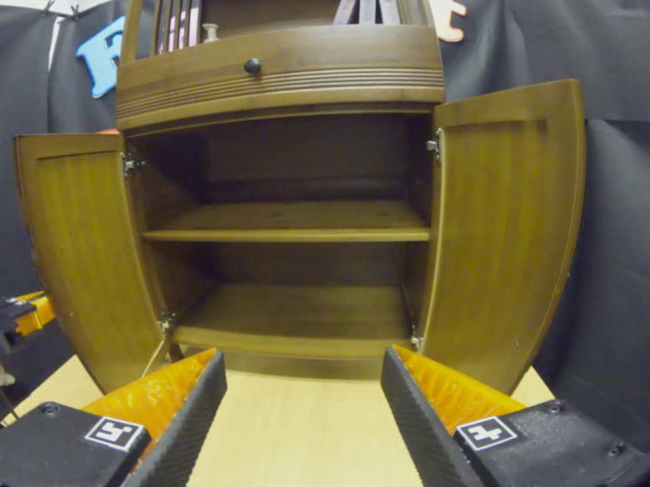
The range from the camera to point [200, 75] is 41.5cm.
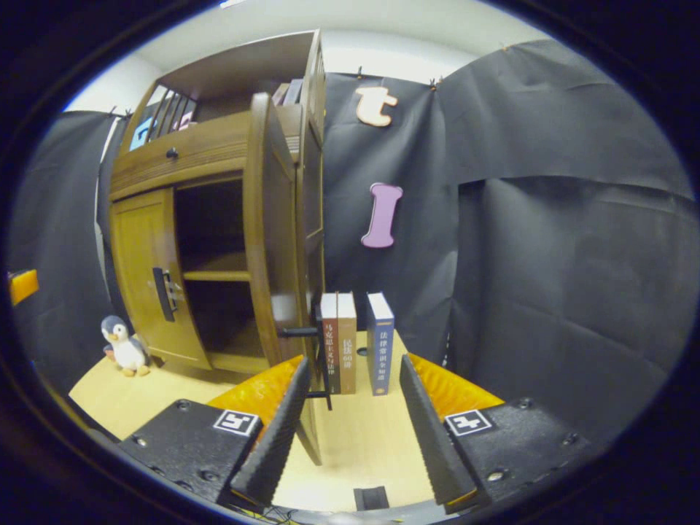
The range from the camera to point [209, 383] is 49.9cm.
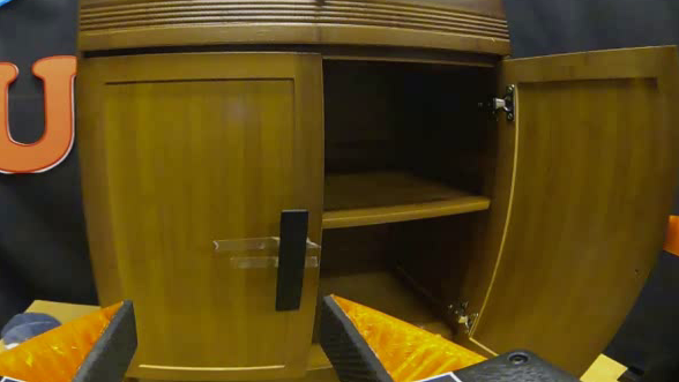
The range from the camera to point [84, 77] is 30.1cm.
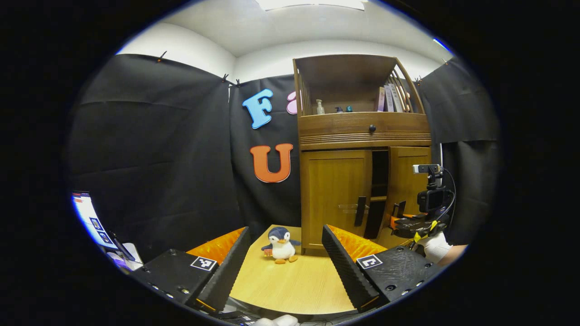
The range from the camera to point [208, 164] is 84.3cm.
